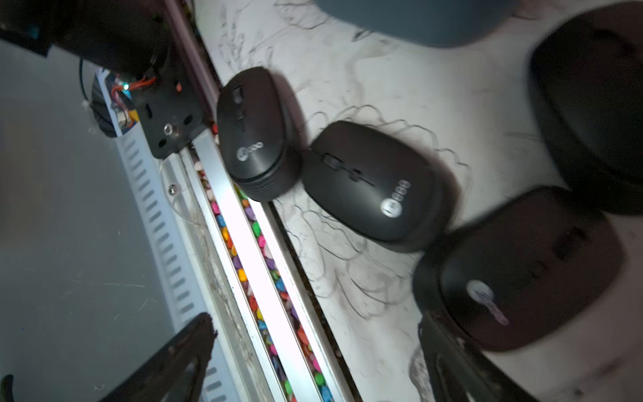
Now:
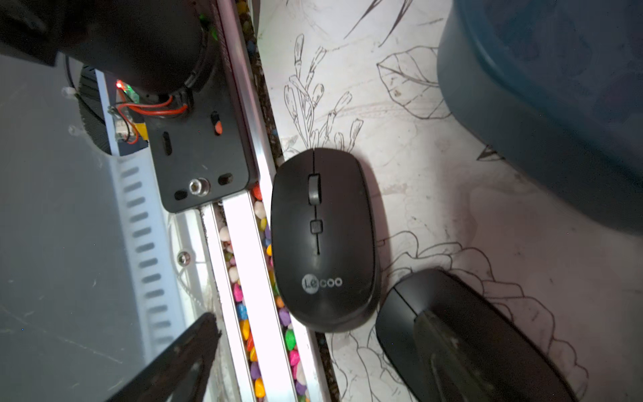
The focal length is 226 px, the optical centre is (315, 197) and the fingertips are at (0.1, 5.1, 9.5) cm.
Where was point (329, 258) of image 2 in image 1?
[251, 131]
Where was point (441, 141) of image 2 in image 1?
[327, 38]
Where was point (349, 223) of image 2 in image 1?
[261, 106]
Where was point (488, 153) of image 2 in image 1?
[359, 33]
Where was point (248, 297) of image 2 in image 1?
[222, 205]
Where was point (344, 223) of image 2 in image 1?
[258, 107]
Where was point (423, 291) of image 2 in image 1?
[328, 138]
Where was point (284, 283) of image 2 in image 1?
[228, 164]
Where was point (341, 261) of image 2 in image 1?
[259, 131]
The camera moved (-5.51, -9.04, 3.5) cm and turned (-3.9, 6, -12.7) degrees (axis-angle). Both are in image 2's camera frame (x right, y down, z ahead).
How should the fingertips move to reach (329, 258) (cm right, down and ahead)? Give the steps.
In image 1: (251, 131)
Lens distortion: small
Corrected for the turn = (251, 131) rotated by (3.9, -6, 12.7) degrees = (242, 95)
Disparity in y = 95 - 258 = -163 px
Pixels from centre = 95 - 197 = -102 px
Depth = (focal length * move down - pixels from centre * move ahead) / disparity = (226 * (-9.04) - (-102) * 3.5) / (-163) = (-2043.04 - (-357)) / (-163) = -1686.04 / (-163) = 10.3 cm
Right of the camera ~ 0.6 cm
Down from the camera ~ 2.6 cm
From the fingertips = (right, down, depth) - fingertips = (0.6, 2.6, 10.3) - (0.1, 5.1, 9.5) = (0.5, -2.5, 0.8) cm
Between the fingers? no
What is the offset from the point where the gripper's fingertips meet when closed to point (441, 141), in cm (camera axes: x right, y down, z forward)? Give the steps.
In image 1: (327, 38)
Lens distortion: small, but non-square pixels can throw off triangulation
Depth ~ 12.9 cm
Right of the camera ~ 7.2 cm
Down from the camera ~ -3.0 cm
From the fingertips = (right, down, depth) - fingertips = (7.2, -3.0, 12.9) - (0.1, 5.1, 9.5) = (7.1, -8.1, 3.4) cm
Between the fingers? no
